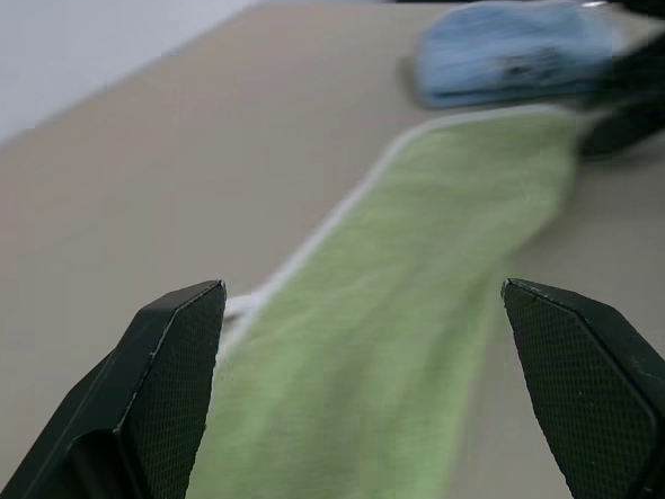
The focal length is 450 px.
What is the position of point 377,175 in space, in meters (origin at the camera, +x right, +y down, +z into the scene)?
(0.032, -0.053, 0.319)

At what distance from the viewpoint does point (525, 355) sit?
0.10 m

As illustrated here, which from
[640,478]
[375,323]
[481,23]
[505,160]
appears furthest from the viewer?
[481,23]

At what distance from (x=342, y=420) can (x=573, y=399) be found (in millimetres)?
122

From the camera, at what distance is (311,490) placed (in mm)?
163

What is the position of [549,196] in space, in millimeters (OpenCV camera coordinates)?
(134, -33, 276)

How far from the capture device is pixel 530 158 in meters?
0.31

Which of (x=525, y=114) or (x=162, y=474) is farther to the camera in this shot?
(x=525, y=114)

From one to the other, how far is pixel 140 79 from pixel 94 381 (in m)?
0.56

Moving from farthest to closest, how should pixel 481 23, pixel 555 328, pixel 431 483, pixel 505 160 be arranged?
pixel 481 23
pixel 505 160
pixel 431 483
pixel 555 328

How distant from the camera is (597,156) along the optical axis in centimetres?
29.3

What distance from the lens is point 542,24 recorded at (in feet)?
1.32

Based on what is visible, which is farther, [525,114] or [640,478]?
[525,114]

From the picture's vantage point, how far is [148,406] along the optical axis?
2.46 inches

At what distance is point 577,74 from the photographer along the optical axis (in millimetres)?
364

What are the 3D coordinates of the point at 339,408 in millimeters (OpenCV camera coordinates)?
(3, 68, 188)

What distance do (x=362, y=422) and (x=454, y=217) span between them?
141mm

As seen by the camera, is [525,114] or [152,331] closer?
[152,331]

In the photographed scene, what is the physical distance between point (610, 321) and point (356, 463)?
0.12 metres

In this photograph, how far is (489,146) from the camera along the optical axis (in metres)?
0.33

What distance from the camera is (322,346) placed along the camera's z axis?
8.50 inches

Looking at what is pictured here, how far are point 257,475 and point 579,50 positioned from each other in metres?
0.39

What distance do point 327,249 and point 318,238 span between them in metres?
0.01
